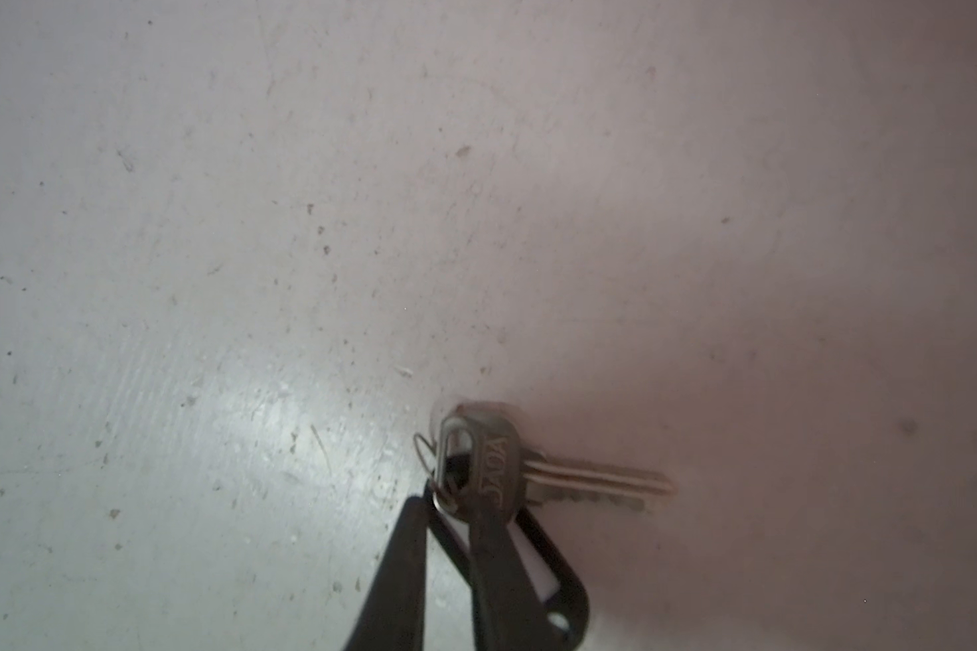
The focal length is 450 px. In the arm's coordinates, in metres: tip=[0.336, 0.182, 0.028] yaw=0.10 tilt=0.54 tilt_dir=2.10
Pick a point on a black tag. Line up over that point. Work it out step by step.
Black tag: at (551, 566)
Spot straight below the gripper: (447, 497)
Offset right in the picture ≈ 0.024 m
Offset up in the picture ≈ -0.014 m
Picture right, in the arm's axes = (cos(yaw), sin(yaw)) = (cos(0.10), sin(0.10)) = (0.995, 0.100)
Picture up, in the arm's axes = (-sin(yaw), cos(yaw)) = (-0.100, 0.995)
Move = offset right × picture right + offset up × picture up = 0.024 × (0.995, 0.100) + (-0.014) × (-0.100, 0.995) = (0.025, -0.012) m
Target = tip + move = (0.336, 0.182) + (0.025, -0.012) = (0.361, 0.170) m
Length of the move = √(0.025² + (-0.012)²) = 0.028 m
Already lined up (within 0.02 m)? 0.028 ≥ 0.02, so no
